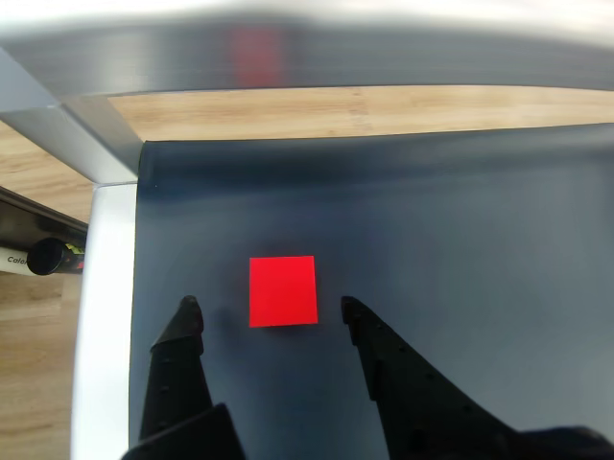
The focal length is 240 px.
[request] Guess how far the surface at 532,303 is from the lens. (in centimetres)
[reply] Approx. 14.9 centimetres
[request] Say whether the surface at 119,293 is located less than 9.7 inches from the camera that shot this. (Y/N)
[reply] Y
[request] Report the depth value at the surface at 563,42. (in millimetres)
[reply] Approx. 90 millimetres
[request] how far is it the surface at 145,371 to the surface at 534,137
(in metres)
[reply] Approx. 0.311 metres
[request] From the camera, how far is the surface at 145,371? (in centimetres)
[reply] Approx. 11.8 centimetres
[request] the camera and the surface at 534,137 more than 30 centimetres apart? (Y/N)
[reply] N
